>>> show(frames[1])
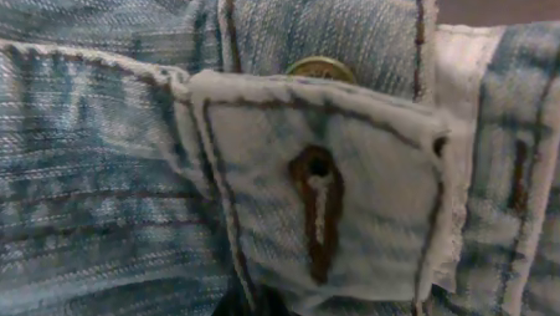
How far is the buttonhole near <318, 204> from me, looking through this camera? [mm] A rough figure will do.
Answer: 80 mm from the camera.
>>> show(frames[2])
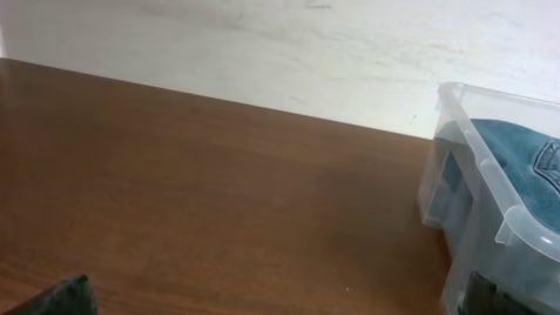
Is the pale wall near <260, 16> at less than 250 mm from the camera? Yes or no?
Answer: no
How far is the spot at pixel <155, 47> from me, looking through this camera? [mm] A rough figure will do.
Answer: The camera is 622 mm from the spot at pixel <155, 47>.
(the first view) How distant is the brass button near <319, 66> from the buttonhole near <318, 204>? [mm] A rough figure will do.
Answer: Straight line: 27 mm.
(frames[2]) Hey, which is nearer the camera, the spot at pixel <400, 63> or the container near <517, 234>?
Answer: The container near <517, 234> is in front.
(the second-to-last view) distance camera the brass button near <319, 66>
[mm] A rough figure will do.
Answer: Estimated at 77 mm.
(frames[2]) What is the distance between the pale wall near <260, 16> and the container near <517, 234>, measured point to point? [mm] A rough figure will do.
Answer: 476 mm
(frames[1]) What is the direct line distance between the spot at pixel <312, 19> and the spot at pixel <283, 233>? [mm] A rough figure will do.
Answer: 43 mm
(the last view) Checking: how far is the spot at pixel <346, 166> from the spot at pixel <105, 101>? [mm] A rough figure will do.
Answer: They're about 369 mm apart.
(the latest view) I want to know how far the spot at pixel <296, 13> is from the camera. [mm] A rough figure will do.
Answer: It's about 567 mm away.
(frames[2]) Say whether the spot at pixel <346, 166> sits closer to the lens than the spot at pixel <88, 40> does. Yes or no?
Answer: yes
